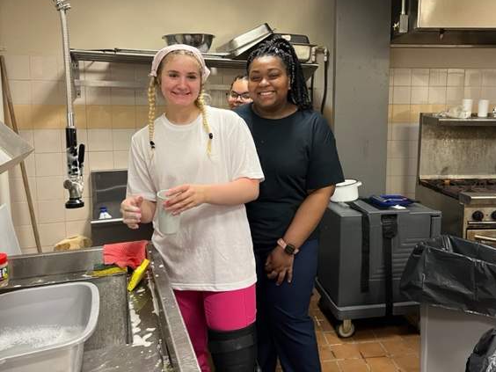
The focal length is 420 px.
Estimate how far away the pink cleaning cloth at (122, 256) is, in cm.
121.7
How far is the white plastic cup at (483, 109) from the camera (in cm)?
286.7
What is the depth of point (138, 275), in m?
1.104
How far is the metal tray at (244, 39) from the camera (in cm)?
245.1
